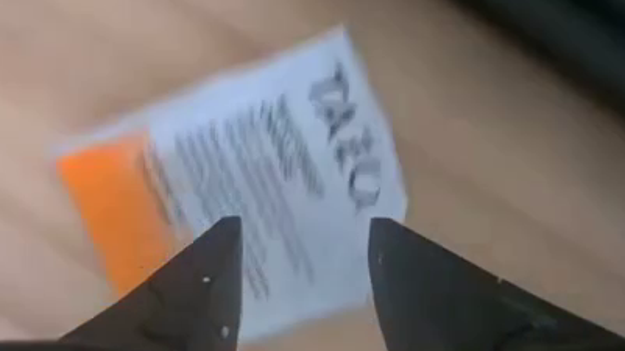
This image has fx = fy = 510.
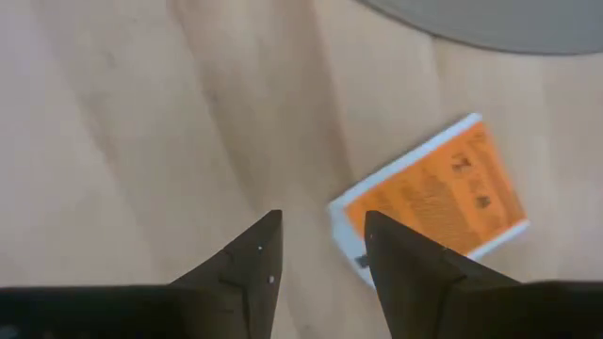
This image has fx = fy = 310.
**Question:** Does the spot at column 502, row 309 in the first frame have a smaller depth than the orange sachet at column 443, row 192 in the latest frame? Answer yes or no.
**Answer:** Yes

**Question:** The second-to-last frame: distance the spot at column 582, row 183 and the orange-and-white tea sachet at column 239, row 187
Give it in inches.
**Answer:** 3.4 in

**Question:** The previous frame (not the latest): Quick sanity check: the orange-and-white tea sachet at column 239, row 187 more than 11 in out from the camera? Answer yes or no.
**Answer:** No

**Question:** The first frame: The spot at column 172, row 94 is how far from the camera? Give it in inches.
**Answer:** 4.8 in

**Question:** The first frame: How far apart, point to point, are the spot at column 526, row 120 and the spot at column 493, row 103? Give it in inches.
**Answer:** 0.4 in

